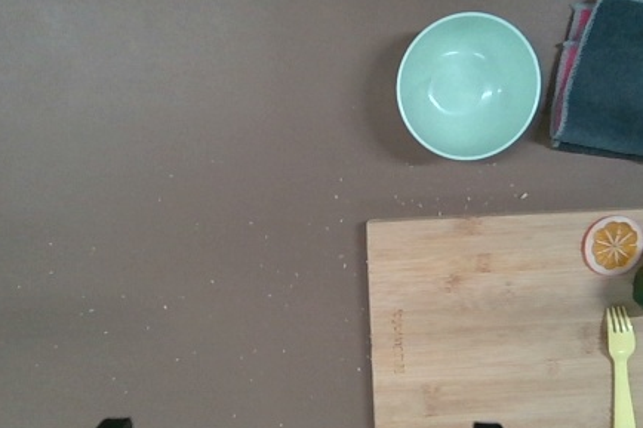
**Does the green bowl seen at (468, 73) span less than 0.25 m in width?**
yes

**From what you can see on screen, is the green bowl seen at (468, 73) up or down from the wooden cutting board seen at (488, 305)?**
up

